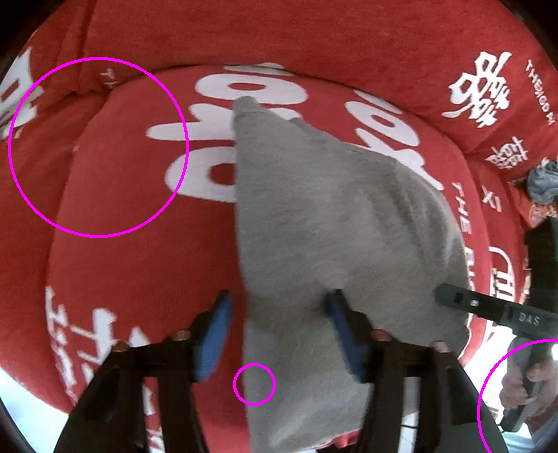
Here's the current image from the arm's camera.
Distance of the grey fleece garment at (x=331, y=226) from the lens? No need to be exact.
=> roughly 138 mm
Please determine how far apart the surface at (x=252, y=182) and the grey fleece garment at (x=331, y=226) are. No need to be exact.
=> roughly 60 mm
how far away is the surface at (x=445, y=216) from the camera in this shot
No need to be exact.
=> roughly 166 mm
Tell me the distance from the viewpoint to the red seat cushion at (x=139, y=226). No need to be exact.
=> roughly 161 mm
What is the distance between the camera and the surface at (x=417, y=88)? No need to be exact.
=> roughly 216 mm
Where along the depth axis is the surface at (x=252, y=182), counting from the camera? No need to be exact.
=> roughly 137 mm
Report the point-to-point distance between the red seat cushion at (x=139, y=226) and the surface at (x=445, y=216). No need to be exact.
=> roughly 288 mm
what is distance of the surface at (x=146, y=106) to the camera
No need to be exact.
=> roughly 192 mm
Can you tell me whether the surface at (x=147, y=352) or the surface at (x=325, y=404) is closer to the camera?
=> the surface at (x=147, y=352)
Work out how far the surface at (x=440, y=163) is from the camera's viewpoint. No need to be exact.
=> roughly 289 mm
